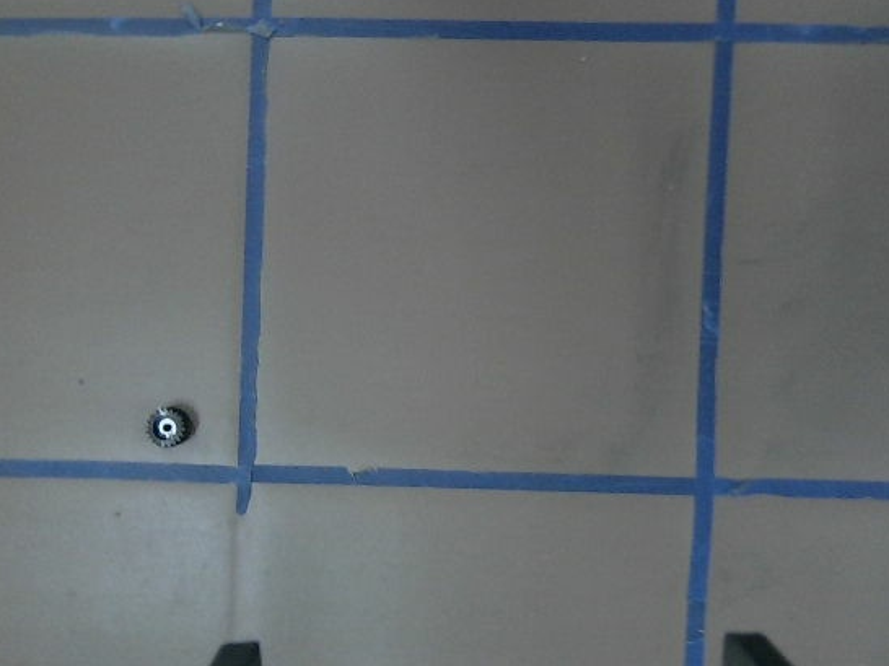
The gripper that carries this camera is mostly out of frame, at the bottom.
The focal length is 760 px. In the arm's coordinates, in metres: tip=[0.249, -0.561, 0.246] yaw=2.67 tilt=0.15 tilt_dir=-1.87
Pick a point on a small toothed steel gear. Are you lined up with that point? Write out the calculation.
Small toothed steel gear: pixel (170, 427)
Spot straight below the gripper: (468, 505)
Error right in the picture ≈ -0.160 m
Error up in the picture ≈ 0.045 m
Picture right, in the arm's axes = (cos(yaw), sin(yaw)) = (cos(2.67), sin(2.67)) = (-0.891, 0.454)
Picture up, in the arm's axes = (-sin(yaw), cos(yaw)) = (-0.454, -0.891)
Move = error right × picture right + error up × picture up = -0.160 × (-0.891, 0.454) + 0.045 × (-0.454, -0.891) = (0.122, -0.113) m
New position = tip + move = (0.249, -0.561) + (0.122, -0.113) = (0.371, -0.674) m
Length of the move = √(0.122² + (-0.113)²) = 0.166 m
Lined up (within 0.02 m)? 0.166 ≥ 0.02, so no
